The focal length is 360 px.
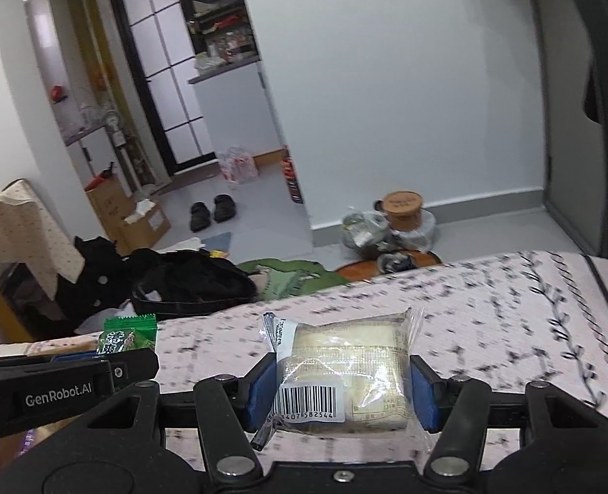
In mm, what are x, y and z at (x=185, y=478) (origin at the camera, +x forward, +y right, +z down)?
(50, -21, 38)

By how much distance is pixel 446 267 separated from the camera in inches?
13.25

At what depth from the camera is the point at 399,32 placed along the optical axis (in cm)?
97.7

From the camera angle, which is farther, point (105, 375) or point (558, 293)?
point (558, 293)

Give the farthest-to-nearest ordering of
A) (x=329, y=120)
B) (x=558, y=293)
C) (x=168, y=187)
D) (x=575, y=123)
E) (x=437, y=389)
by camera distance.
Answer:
1. (x=168, y=187)
2. (x=329, y=120)
3. (x=575, y=123)
4. (x=558, y=293)
5. (x=437, y=389)

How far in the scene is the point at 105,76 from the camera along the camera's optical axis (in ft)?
8.455

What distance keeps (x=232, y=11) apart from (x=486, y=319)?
2853 mm

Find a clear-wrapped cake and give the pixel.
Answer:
[349,376]

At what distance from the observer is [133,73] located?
8.706 ft

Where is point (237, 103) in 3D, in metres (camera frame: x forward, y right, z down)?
(2.294, -0.458, -0.962)

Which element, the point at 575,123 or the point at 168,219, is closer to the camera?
the point at 575,123

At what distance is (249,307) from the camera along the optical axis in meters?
0.395

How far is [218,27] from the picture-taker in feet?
7.717

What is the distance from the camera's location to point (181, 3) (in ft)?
7.637

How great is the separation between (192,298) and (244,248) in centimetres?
54.0

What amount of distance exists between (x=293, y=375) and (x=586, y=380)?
0.202 m

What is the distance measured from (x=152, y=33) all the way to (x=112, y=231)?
1855mm

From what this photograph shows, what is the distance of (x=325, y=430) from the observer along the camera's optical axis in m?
0.112
